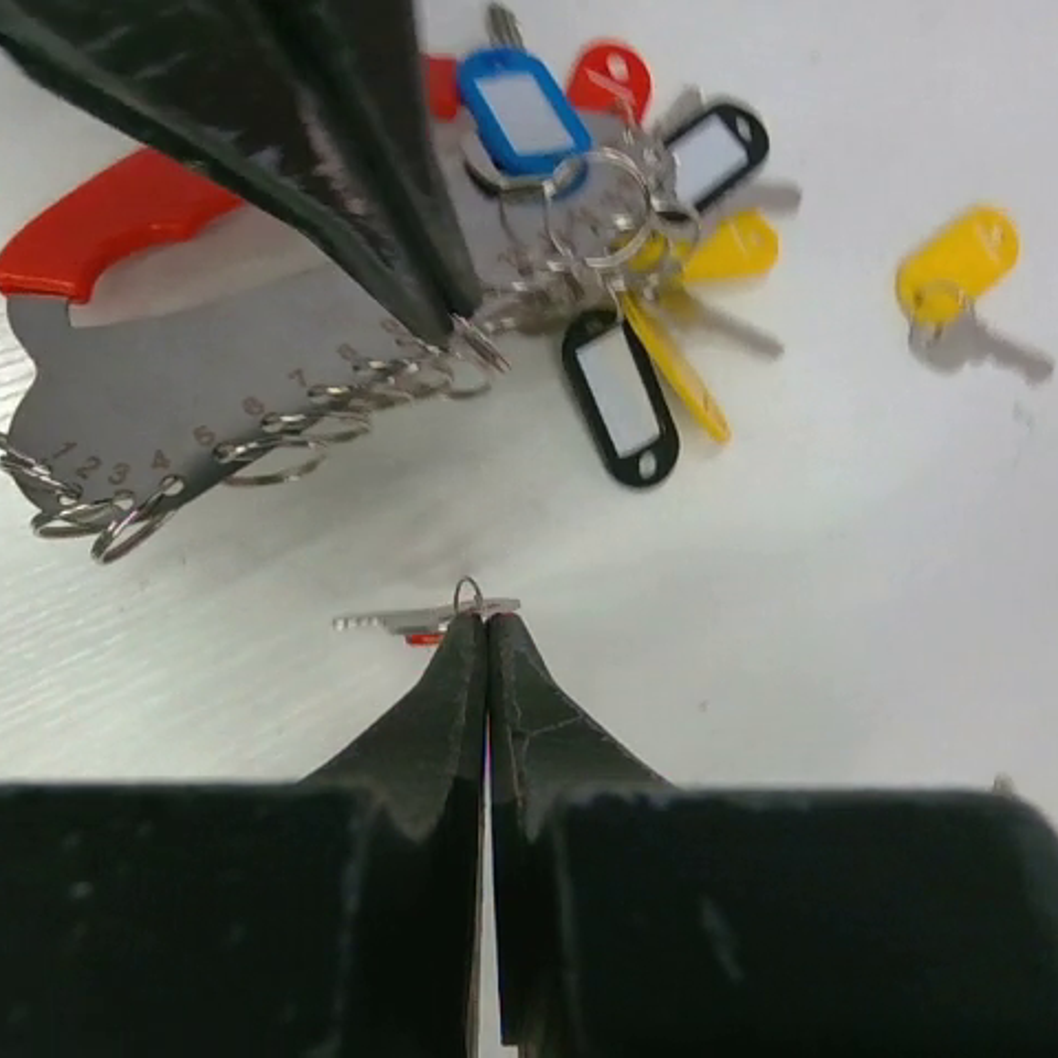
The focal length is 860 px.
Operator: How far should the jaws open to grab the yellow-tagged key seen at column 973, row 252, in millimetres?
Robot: Something like 21 mm.
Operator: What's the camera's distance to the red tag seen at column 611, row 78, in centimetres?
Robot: The depth is 22.1 cm.
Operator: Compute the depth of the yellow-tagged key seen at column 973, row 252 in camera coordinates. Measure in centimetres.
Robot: Approximately 25.1 cm.
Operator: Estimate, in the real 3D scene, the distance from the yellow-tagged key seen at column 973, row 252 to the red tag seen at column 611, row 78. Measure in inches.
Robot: Straight line: 4.7 in.
